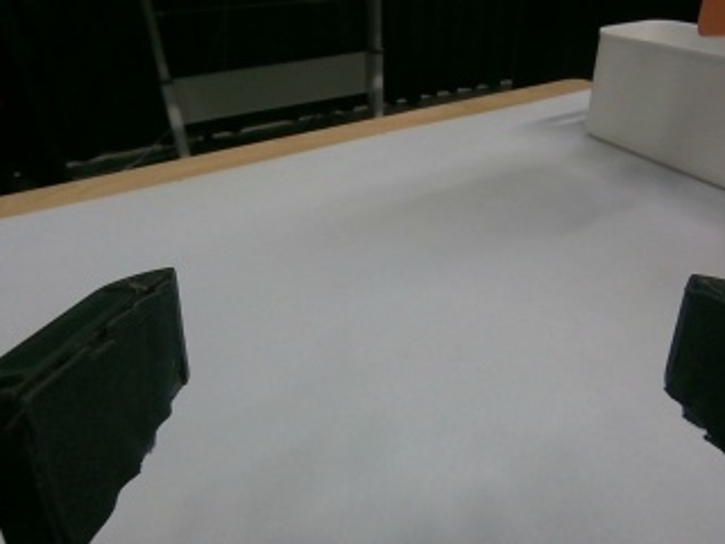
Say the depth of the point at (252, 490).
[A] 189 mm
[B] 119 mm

[A]

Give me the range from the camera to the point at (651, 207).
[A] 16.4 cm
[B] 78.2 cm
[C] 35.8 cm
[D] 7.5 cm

[C]

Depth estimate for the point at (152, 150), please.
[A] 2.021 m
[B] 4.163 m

[A]

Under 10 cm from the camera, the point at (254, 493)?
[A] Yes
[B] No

[B]

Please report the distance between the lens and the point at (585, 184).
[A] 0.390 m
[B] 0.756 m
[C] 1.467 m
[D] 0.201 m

[A]

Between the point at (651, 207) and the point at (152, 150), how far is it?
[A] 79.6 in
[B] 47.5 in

[A]

